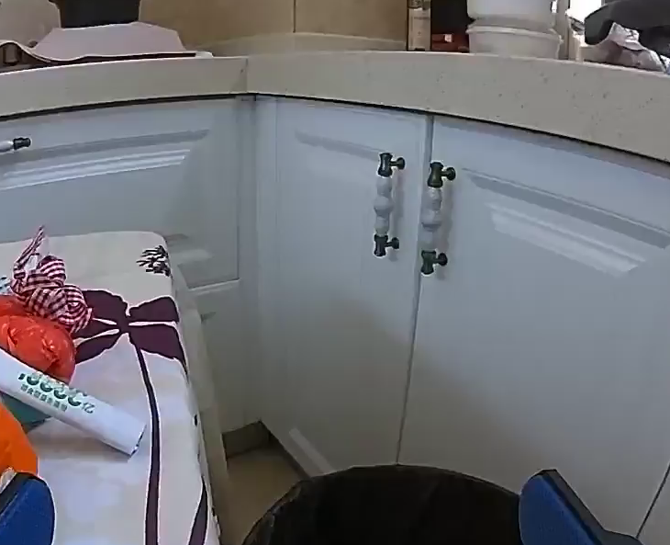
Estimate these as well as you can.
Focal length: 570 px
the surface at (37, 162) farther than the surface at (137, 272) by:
291 millimeters
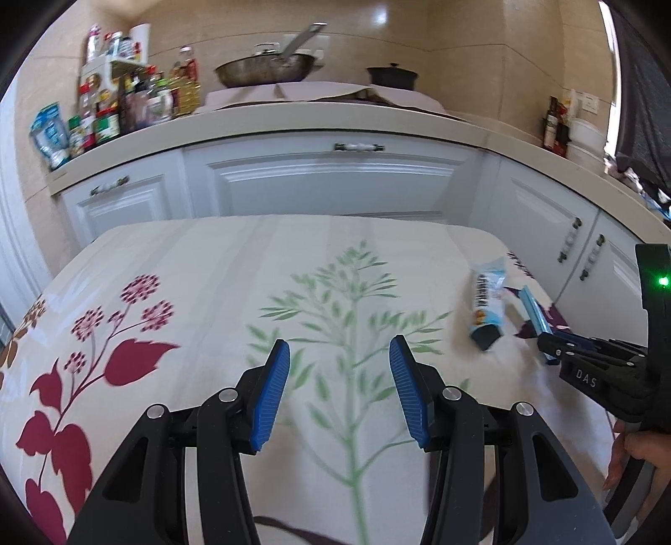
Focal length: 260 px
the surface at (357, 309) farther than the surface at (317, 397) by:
70 millimeters
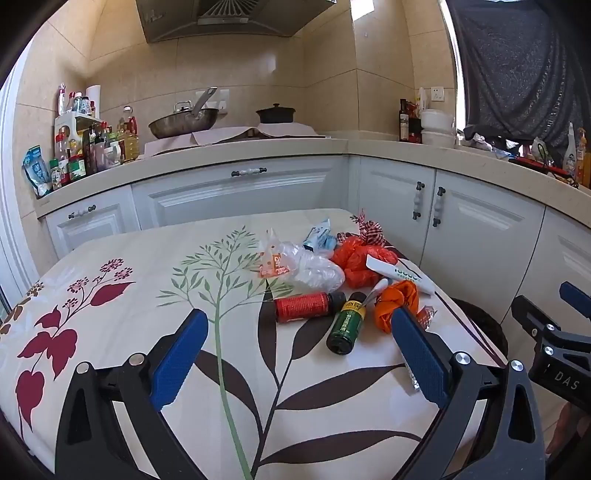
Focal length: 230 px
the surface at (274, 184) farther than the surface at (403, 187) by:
108 millimeters
